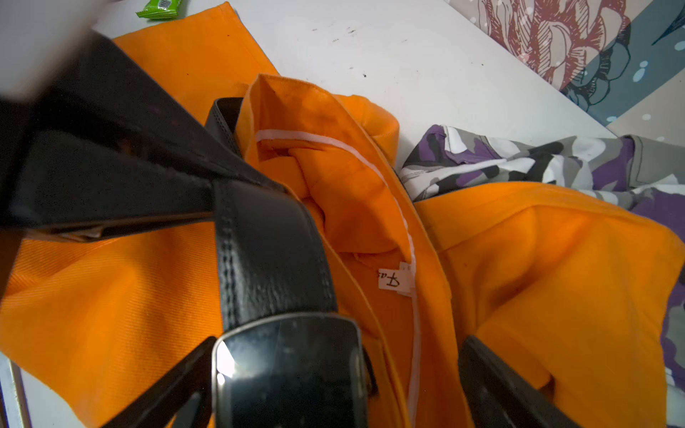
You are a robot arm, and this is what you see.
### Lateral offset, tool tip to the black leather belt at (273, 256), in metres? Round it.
Left by 0.02 metres

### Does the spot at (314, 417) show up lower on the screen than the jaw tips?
Yes

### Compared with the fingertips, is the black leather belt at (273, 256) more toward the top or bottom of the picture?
Top

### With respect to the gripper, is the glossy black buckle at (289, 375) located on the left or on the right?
Left

